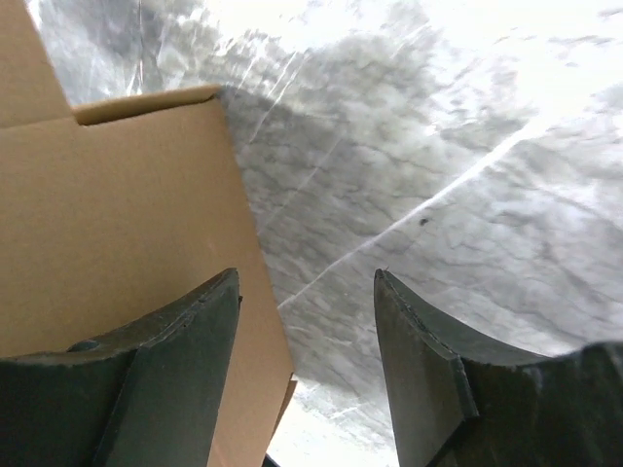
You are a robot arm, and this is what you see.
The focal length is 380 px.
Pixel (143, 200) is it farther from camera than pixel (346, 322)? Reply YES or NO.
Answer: NO
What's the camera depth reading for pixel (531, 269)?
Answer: 135 mm
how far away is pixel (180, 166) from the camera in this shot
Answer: 154 mm
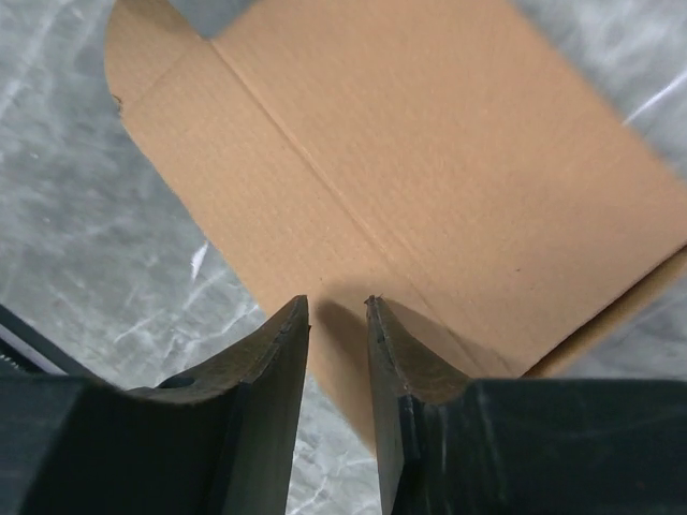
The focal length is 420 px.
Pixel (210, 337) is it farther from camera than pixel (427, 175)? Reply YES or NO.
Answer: YES
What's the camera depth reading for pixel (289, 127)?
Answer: 158 mm
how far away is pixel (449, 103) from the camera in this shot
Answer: 150 mm
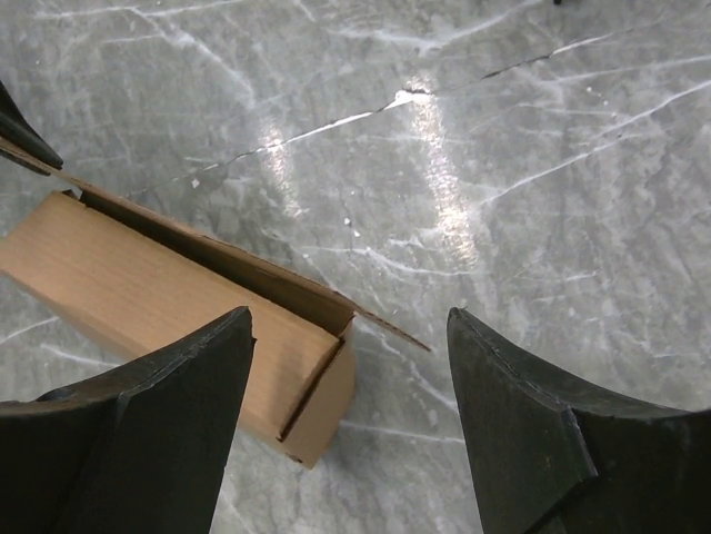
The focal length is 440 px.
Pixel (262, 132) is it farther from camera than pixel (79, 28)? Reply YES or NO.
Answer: NO
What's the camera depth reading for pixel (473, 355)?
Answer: 114 mm
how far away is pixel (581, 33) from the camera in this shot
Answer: 267 mm
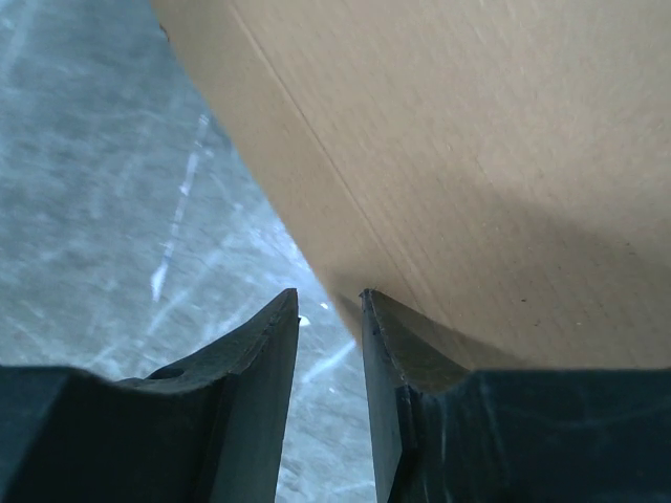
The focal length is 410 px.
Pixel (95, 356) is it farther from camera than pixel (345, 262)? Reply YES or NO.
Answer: YES
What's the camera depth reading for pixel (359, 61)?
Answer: 145 mm
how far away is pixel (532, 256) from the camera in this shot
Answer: 132 mm
